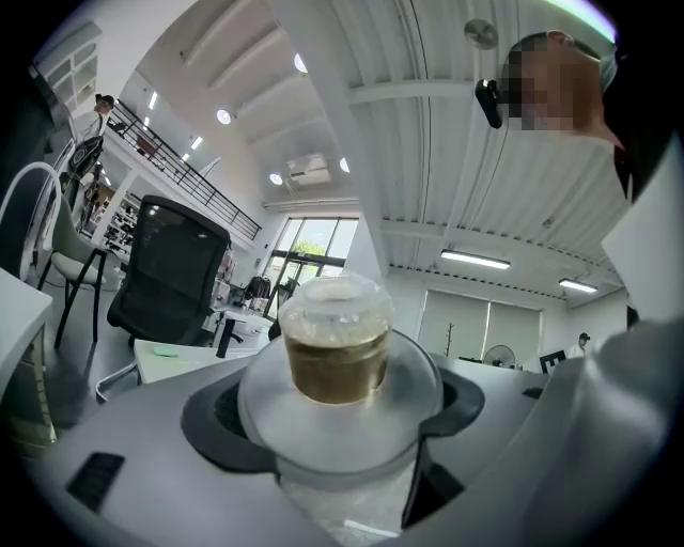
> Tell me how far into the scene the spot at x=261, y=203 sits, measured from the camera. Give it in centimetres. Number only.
650.1
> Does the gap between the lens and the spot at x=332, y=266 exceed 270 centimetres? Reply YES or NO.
YES
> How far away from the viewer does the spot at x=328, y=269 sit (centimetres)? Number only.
523.1
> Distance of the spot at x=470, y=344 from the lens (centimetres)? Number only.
308.1
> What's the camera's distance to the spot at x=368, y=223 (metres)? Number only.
2.419
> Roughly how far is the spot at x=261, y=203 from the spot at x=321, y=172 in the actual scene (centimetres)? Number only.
332.6
